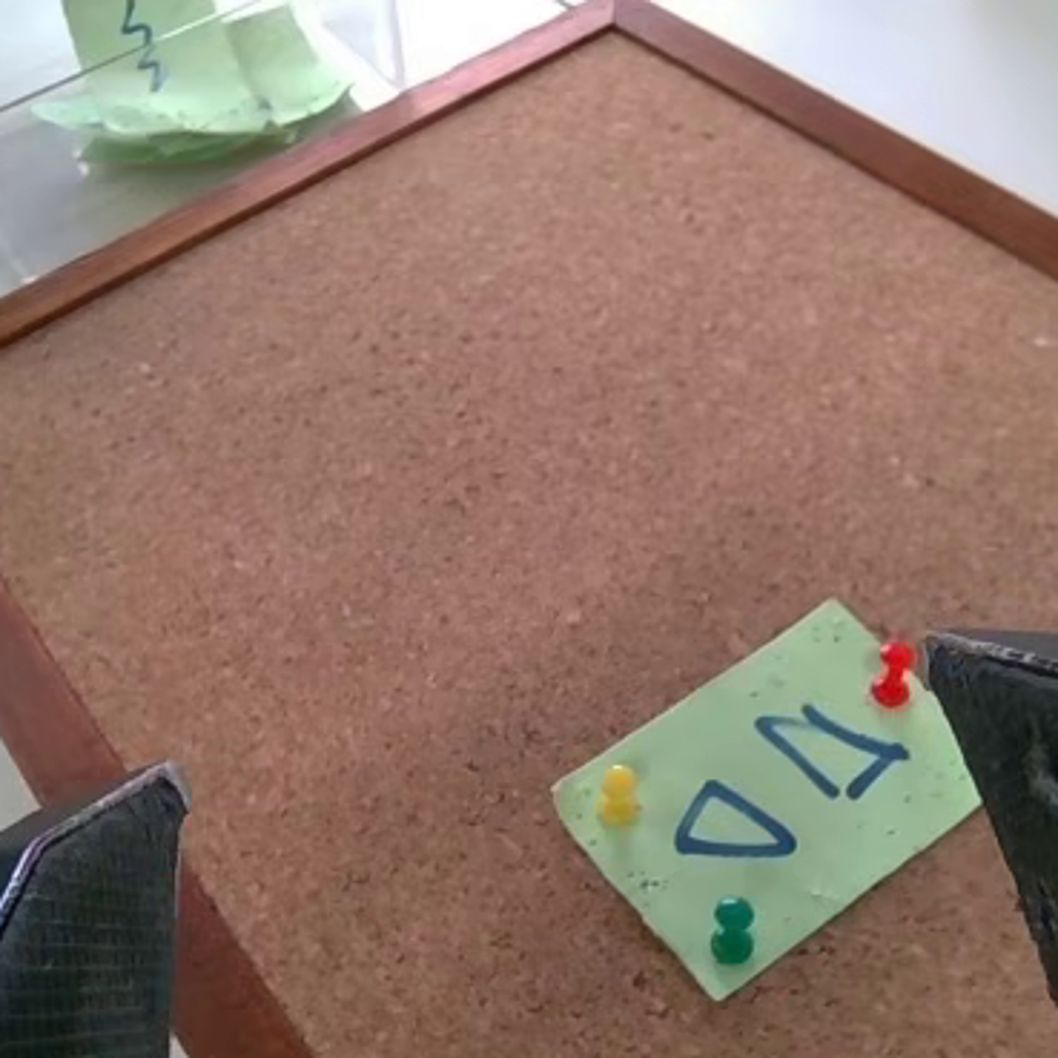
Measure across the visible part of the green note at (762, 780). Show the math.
True size ≈ 5.2 cm
Edge pixels: (696, 692), (853, 900)
Size in pixels = √((853 − 696)² + (900 − 692)²) = 261 px
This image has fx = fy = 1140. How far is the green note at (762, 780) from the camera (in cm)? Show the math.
Distance = focal length × true size / size in pixels = 1140 × 5.2 / 261 = 22.7 cm
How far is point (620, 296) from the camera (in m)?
0.302
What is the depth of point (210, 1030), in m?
0.204
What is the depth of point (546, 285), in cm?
30.7
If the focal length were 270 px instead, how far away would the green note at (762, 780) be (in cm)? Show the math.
Distance = focal length × true size / size in pixels = 270 × 5.2 / 261 = 5.4 cm
